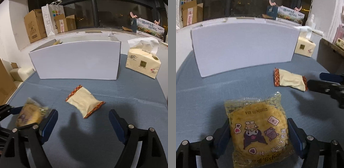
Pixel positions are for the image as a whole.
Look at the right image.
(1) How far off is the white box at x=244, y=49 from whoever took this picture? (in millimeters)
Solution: That's 205 mm.
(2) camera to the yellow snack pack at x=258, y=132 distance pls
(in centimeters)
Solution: It's about 9.5 cm away.
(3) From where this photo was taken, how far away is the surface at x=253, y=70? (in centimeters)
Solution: 23.5 cm.
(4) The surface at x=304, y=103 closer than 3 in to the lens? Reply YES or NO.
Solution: NO
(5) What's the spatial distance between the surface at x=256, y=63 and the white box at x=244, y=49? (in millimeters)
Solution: Estimated: 57 mm.
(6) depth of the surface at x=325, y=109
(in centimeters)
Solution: Close to 16.9 cm.
